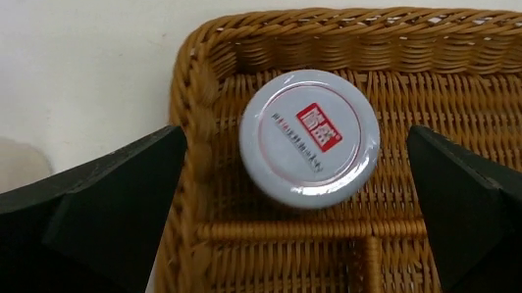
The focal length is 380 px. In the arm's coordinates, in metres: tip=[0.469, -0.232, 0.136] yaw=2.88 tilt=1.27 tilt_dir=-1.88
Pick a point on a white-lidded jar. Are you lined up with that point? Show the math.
White-lidded jar: pixel (309, 136)
Going straight down, the gripper lands at: (291, 145)
Gap right in the image ≈ 0.008 m
Gap up in the image ≈ 0.003 m
Image right, in the arm's axes = (cos(yaw), sin(yaw)) = (cos(2.88), sin(2.88)) = (-0.966, 0.259)
Image up, in the arm's axes = (-sin(yaw), cos(yaw)) = (-0.259, -0.966)
Move = gap right * image right + gap up * image up = 0.008 * (-0.966, 0.259) + 0.003 * (-0.259, -0.966) = (-0.009, -0.001) m
New position = tip + move = (0.469, -0.232) + (-0.009, -0.001) = (0.460, -0.233) m
Distance to move = sqrt((-0.009)^2 + (-0.001)^2) = 0.009 m
Lined up (within 0.02 m)? 0.009 < 0.02, so yes
